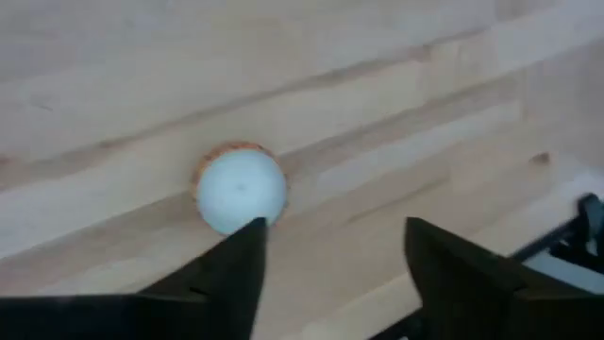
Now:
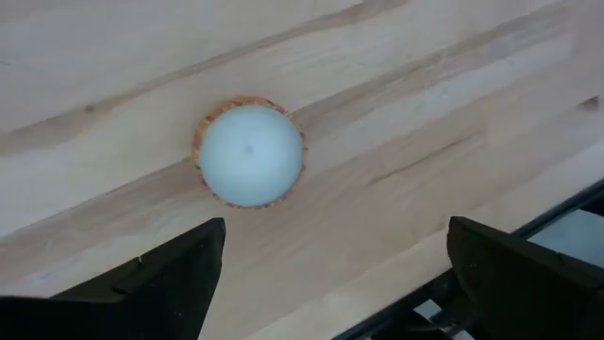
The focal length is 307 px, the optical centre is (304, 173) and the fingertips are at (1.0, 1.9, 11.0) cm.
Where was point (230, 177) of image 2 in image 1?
[223, 209]
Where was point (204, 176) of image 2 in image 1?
[199, 207]
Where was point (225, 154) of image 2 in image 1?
[220, 190]
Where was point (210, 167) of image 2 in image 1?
[206, 200]
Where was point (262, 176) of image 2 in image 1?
[251, 210]
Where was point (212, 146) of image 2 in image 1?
[209, 182]
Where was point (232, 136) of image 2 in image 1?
[228, 175]
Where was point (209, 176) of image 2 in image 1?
[205, 208]
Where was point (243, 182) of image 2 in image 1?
[234, 214]
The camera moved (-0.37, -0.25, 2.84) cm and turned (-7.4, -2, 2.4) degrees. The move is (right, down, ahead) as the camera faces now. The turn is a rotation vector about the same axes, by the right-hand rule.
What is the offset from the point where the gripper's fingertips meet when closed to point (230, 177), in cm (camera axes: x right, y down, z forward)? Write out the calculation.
Same point in image 1: (223, 209)
Lens distortion: small
Without the rotation = (223, 209) rotated by (7.4, 2, -2.4) degrees = (236, 172)
Parallax in x = 236 - 230 = 6 px, too small to triangulate
Depth by eye: about 16.2 cm
Right of the camera = (x - centre x) * depth / focal length = (230 - 304) * 16.2 / 307 = -3.9 cm
Down from the camera = (y - centre y) * depth / focal length = (177 - 173) * 16.2 / 307 = 0.2 cm
Offset = (right, down, depth) - fingertips = (-3.9, 0.2, 16.2) - (1.0, 1.9, 11.0) = (-4.9, -1.7, 5.2) cm
Would the fingertips close on that exact spot? no
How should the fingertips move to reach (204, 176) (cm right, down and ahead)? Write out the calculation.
Same point in image 1: (199, 207)
Lens distortion: small
Without the rotation = (199, 207) rotated by (7.4, 2, -2.4) degrees = (212, 171)
Parallax in x = 212 - 204 = 8 px, too small to triangulate
Depth by eye: about 16.2 cm
Right of the camera = (x - centre x) * depth / focal length = (204 - 304) * 16.2 / 307 = -5.3 cm
Down from the camera = (y - centre y) * depth / focal length = (176 - 173) * 16.2 / 307 = 0.2 cm
Offset = (right, down, depth) - fingertips = (-5.3, 0.2, 16.2) - (1.0, 1.9, 11.0) = (-6.3, -1.7, 5.2) cm
Would the fingertips close on that exact spot? no
